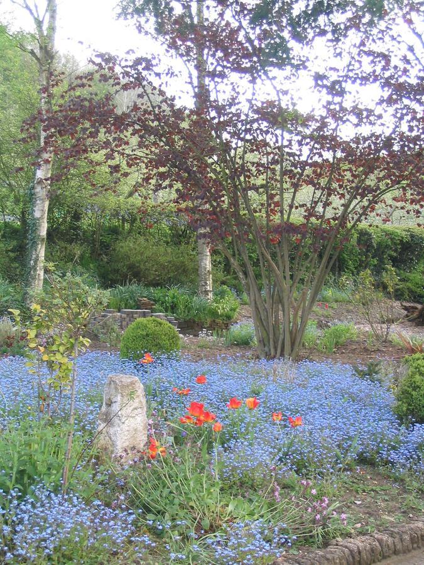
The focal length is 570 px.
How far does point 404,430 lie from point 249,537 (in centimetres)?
189

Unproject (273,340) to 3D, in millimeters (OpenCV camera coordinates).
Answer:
(776, 733, 7133)

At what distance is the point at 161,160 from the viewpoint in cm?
622

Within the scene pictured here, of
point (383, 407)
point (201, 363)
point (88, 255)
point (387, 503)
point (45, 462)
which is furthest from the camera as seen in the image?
point (88, 255)

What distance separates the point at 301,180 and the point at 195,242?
6.57 m

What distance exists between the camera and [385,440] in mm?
3961

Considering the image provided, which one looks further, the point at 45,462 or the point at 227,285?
the point at 227,285

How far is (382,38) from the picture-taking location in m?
6.69

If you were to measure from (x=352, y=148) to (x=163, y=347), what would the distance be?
10.7 ft

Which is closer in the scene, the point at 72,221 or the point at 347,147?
the point at 347,147

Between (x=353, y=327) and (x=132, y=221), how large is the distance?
6.16 metres

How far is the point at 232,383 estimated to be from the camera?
506 centimetres

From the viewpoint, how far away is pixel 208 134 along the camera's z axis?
649 cm

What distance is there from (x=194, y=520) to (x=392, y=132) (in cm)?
531

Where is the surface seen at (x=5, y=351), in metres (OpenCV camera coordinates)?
(-2.76, 0.93, 7.58)

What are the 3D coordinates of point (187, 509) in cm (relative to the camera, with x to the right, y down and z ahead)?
(-12, 113, 281)

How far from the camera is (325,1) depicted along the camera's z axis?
688 cm

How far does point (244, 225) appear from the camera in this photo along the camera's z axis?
276 inches

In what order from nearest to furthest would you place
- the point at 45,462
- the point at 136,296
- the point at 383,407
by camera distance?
the point at 45,462
the point at 383,407
the point at 136,296

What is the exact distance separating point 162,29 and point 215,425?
5.64m

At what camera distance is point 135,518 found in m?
2.82

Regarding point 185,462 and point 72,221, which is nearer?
point 185,462

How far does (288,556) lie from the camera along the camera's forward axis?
2.62m
